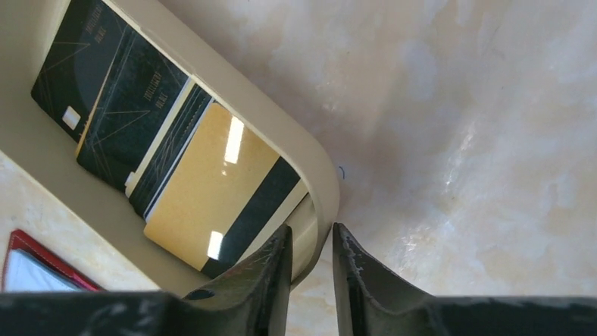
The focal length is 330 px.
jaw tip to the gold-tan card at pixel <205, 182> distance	65 mm.
